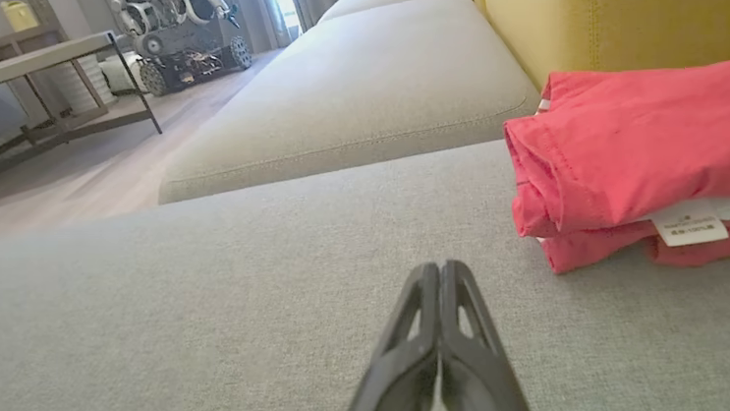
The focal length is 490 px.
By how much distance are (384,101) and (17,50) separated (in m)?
2.793

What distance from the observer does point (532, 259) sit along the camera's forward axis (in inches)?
9.74

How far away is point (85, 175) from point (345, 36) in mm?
1436

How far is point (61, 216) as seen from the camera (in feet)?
5.746

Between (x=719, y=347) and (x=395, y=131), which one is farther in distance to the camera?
(x=395, y=131)

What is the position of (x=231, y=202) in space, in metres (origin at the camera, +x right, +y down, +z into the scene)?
(-0.116, -0.002, 0.450)

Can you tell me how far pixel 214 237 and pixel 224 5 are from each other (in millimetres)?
3351

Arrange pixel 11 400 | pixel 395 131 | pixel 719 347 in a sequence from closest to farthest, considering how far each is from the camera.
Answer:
pixel 719 347 < pixel 11 400 < pixel 395 131

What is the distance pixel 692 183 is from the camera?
0.594ft

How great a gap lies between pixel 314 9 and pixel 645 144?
148.94 inches

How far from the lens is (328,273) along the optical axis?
28.8 cm

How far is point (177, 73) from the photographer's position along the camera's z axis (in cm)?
331.4

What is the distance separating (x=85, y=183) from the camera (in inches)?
79.99

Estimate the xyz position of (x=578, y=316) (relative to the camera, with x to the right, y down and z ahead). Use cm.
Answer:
(9.6, 5.0, 20.6)

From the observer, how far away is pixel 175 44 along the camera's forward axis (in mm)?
3330

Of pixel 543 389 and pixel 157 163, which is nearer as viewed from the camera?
pixel 543 389

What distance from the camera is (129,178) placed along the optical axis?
1.936m

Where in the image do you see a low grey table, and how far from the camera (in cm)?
(22,68), 200.2 cm
